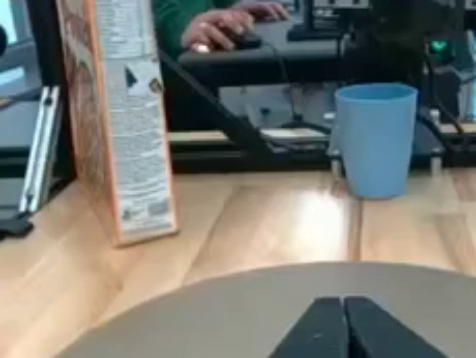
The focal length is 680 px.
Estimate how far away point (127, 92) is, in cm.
55.1
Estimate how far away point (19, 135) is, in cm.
89.6
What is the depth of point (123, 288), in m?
0.53
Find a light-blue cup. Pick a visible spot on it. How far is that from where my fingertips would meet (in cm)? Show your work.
Where the fingertips would meet: pixel (350, 323), depth ≈ 10.9 cm
Light-blue cup: pixel (373, 139), depth ≈ 65.6 cm
Ahead = object depth - fingertip depth = 65.6 - 10.9 = 54.7 cm
Right of the fingertips ≈ 7.6 cm
Down from the fingertips ≈ -8.5 cm
Distance = √(ahead² + right² + down²) = √(54.7² + 7.6² + (-8.5)²) = 55.9 cm
